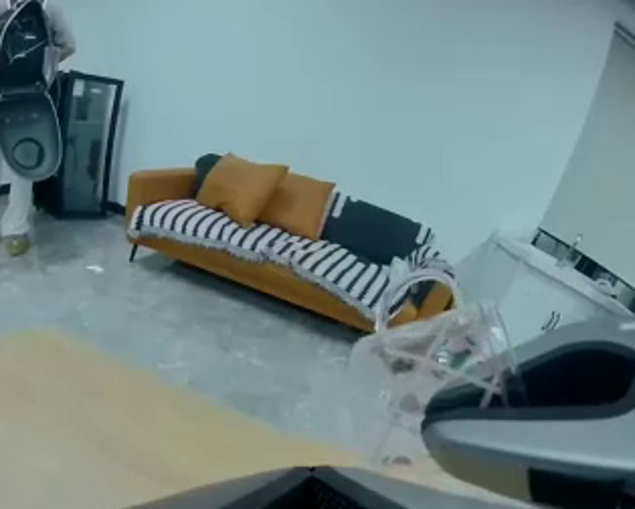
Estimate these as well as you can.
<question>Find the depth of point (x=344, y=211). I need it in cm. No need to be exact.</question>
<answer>177 centimeters</answer>
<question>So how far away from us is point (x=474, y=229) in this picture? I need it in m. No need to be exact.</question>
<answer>1.73 meters</answer>
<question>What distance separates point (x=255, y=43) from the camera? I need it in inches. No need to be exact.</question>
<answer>65 inches</answer>
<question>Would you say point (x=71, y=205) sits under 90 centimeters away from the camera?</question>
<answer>no</answer>
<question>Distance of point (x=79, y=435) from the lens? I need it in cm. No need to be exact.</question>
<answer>28 centimeters</answer>
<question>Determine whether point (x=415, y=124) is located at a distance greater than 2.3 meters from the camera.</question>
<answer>no</answer>
